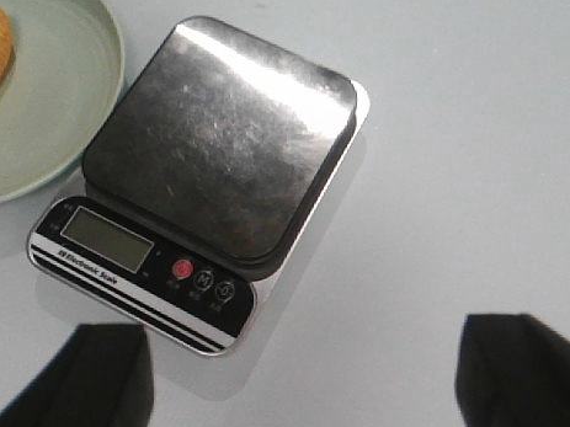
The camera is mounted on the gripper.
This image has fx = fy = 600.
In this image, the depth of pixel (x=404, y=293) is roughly thirty-eight centimetres.
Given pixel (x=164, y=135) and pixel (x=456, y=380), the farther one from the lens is pixel (x=164, y=135).
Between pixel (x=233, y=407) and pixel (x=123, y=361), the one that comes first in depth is pixel (x=123, y=361).
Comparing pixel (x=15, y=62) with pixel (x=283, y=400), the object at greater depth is pixel (x=15, y=62).
